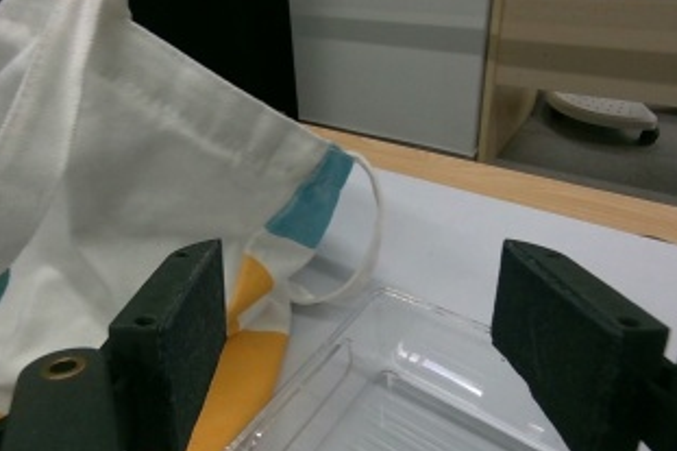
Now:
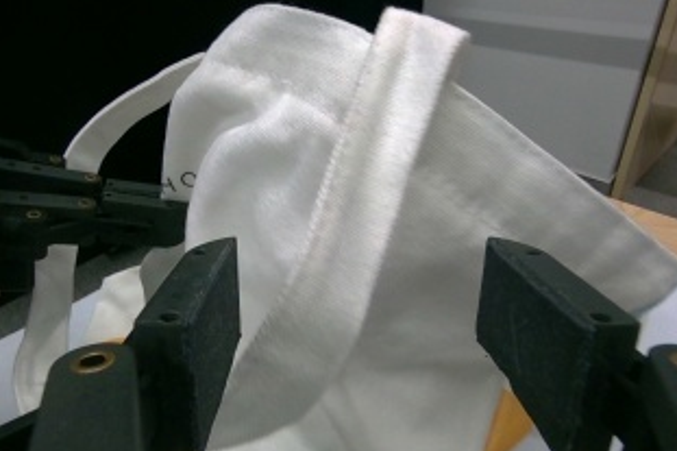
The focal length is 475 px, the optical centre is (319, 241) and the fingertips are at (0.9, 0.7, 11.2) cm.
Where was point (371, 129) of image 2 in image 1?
[61, 49]
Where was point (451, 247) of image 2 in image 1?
[147, 132]
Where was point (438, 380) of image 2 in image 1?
[188, 241]
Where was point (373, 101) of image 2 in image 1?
[60, 30]
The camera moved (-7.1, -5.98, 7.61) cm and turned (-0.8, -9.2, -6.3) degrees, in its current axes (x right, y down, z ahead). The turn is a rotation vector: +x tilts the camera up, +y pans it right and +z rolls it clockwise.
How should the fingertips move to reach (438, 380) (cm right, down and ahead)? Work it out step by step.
In image 1: (188, 241)
Lens distortion: small
Corrected for the turn = (188, 241) rotated by (0.8, 9.2, 6.3) degrees = (268, 225)
Disparity in x = 268 - 438 = -170 px
Pixels from centre = 268 - 319 = -51 px
Depth = (focal length * move right - pixels from centre * move ahead) / disparity = (475 * (-7.1) - (-51) * 7.61) / (-170) = (-3372.5 - (-388.11)) / (-170) = -2984.39 / (-170) = 17.6 cm
Right of the camera = (x - centre x) * depth / focal length = (438 - 319) * 17.6 / 475 = 4.4 cm
Down from the camera = (y - centre y) * depth / focal length = (380 - 241) * 17.6 / 475 = 5.2 cm
Offset = (right, down, depth) - fingertips = (4.4, 5.2, 17.6) - (0.9, 0.7, 11.2) = (3.5, 4.5, 6.4) cm
Between the fingers? no
